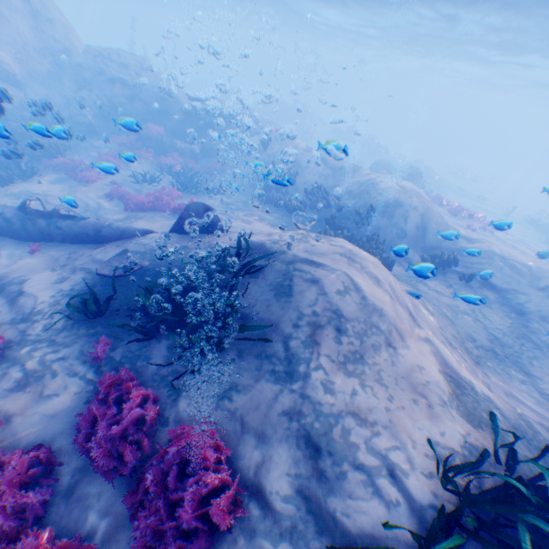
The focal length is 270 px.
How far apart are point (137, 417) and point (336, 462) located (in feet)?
8.93

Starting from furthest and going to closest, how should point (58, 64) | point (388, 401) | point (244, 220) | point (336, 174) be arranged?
point (58, 64)
point (336, 174)
point (244, 220)
point (388, 401)

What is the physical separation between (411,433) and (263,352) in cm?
237

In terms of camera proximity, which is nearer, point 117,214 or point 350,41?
point 117,214

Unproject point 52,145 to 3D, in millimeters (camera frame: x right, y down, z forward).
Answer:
(-11940, -6952, 14781)

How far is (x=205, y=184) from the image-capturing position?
15992 mm

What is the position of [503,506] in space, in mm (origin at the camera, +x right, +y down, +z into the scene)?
(2289, 2315, 2738)

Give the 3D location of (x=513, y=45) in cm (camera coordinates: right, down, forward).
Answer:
(2123, -2031, 2439)

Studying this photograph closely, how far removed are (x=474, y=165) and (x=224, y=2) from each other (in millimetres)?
56003

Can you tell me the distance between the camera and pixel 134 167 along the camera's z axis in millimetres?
16391

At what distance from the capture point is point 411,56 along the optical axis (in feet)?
129

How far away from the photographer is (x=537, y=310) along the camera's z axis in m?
9.07

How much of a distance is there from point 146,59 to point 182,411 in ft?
92.7

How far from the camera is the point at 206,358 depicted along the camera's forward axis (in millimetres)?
4480

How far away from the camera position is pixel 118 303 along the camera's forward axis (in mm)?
5852

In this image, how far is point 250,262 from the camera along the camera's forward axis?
5.49 m

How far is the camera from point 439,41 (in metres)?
28.7

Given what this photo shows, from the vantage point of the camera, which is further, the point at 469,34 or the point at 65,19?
the point at 469,34

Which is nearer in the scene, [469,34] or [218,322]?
[218,322]

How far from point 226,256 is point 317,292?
2245 mm

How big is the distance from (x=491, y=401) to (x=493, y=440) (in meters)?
1.67

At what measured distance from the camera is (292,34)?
45.4 metres

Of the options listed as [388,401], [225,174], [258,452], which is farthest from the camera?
[225,174]
